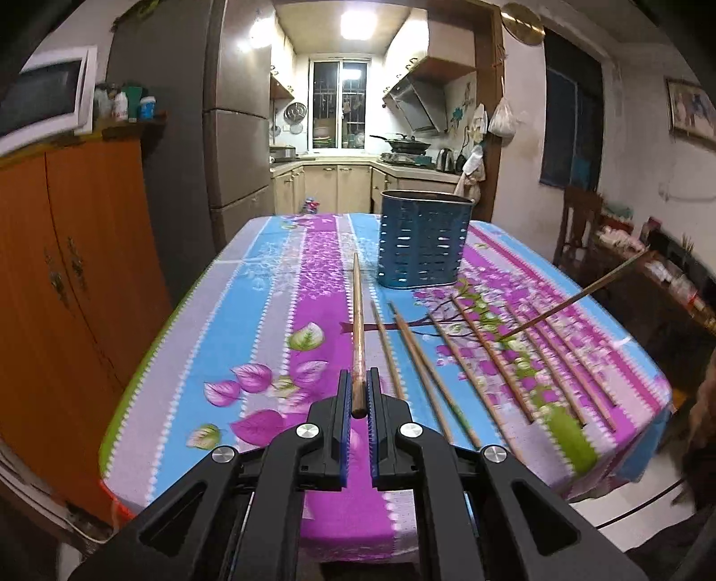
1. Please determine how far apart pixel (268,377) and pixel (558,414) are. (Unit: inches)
Roughly 12.3 in
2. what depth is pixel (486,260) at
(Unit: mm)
Roughly 551 mm
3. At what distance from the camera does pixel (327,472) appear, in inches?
Roughly 2.6 in
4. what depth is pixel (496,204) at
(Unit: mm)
Roughly 1485 mm
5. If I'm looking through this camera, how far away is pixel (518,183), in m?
Roughly 1.417 m
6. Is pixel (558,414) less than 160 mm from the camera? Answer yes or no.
No
